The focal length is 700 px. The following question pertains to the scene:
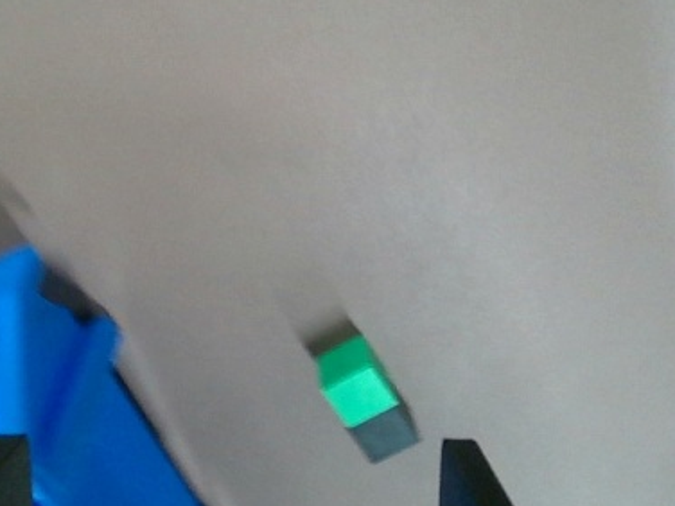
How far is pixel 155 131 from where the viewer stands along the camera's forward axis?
0.362 meters

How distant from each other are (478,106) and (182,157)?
160 millimetres

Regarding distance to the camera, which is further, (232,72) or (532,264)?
(532,264)

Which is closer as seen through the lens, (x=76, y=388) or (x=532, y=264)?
(x=76, y=388)

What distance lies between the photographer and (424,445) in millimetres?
466

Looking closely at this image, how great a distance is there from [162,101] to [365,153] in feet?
0.366

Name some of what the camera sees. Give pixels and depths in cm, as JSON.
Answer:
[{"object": "black cube", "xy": [385, 433], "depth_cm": 43.7}, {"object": "green cube", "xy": [352, 383], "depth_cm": 40.6}]

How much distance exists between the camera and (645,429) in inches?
18.72

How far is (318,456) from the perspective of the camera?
0.464m

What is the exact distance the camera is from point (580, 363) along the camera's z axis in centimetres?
44.9

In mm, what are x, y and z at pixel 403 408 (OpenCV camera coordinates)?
(40, 96, 444)

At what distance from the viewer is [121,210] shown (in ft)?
1.242

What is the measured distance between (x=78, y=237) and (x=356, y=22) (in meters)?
0.193

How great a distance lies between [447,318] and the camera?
42.7 cm

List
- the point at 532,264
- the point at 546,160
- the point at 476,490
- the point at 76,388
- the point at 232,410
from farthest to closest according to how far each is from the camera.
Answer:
the point at 232,410 → the point at 532,264 → the point at 546,160 → the point at 76,388 → the point at 476,490

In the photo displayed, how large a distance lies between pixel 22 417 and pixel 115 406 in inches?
4.22

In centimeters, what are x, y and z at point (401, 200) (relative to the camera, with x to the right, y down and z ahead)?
(3.5, -3.0, 39.2)

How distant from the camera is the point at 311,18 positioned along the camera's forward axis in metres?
0.344
